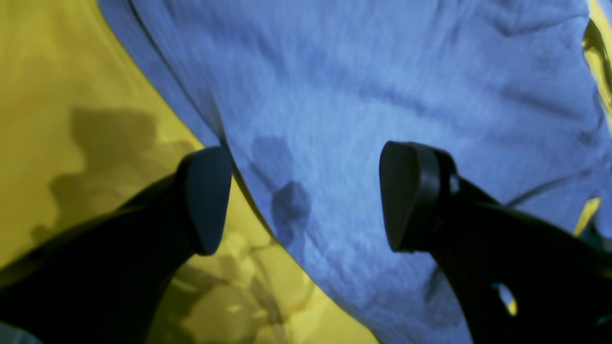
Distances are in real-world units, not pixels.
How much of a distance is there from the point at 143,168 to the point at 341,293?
182 mm

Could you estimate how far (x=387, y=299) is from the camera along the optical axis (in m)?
0.231

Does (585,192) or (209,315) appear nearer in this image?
(209,315)

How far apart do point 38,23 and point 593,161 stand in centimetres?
61.0

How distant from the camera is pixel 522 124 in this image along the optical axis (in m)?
0.310

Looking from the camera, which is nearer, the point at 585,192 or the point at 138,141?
the point at 138,141

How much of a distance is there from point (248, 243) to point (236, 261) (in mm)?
15

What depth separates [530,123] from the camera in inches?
12.36

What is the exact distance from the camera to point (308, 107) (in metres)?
0.220

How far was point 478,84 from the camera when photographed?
28.5 centimetres

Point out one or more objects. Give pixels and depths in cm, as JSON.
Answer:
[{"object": "shirt", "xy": [383, 86], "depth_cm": 24.4}]

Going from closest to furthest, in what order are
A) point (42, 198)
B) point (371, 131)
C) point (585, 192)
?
1. point (42, 198)
2. point (371, 131)
3. point (585, 192)

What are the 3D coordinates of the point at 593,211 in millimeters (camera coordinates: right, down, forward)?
(392, 52, 354)

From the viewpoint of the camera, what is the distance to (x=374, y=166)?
0.232m

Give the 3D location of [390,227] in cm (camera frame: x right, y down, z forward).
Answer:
(2.8, 1.8, 9.0)

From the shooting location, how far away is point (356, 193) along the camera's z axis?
226mm

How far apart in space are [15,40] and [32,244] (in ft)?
0.448

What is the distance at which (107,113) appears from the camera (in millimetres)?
180
